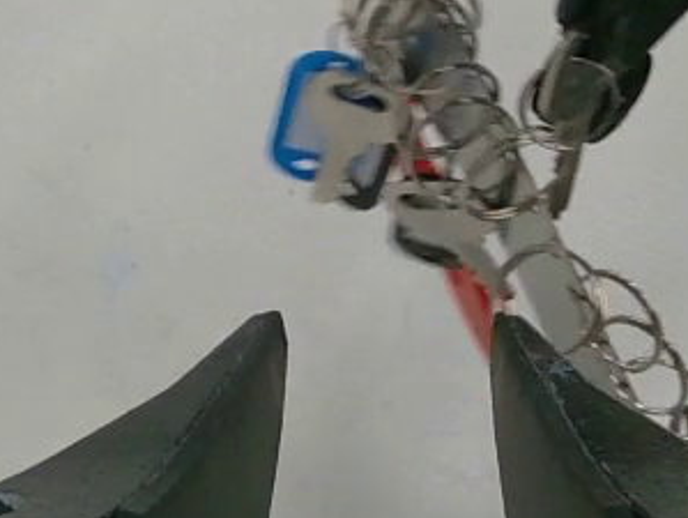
**Question:** Of the two, pixel 622,17 and pixel 419,35, which one is farther back? Answer in a sentence.
**Answer:** Comparing pixel 622,17 with pixel 419,35, the object at greater depth is pixel 419,35.

**Question:** Find the depth of pixel 440,305. Report lengths in inches. Round it. Answer in a sentence.
**Answer:** The depth of pixel 440,305 is 15 inches.

**Question:** Depth of pixel 463,44 from the viewer? Report lengths in inches. Round it. Answer in a sentence.
**Answer:** Relative to the camera, pixel 463,44 sits at a depth of 7 inches.

**Question:** Pixel 498,231 or pixel 617,88, farther from camera? Answer in a sentence.
**Answer:** Of the two, pixel 498,231 and pixel 617,88, the farther is pixel 498,231.

